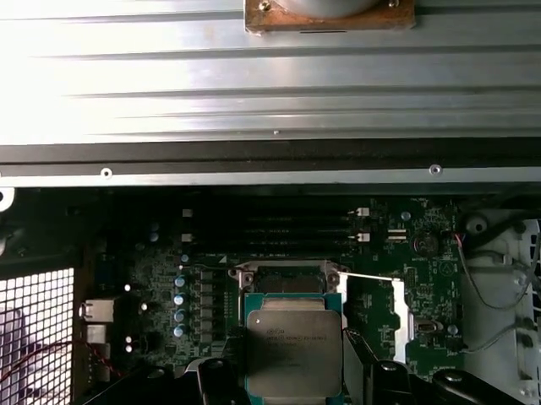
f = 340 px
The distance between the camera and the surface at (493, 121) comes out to 12.0 inches.
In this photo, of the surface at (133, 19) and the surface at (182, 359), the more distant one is the surface at (133, 19).
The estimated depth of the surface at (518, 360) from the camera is 11.2 inches.
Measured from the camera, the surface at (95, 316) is 10.1 inches away.
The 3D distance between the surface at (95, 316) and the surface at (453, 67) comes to 15.0 inches.
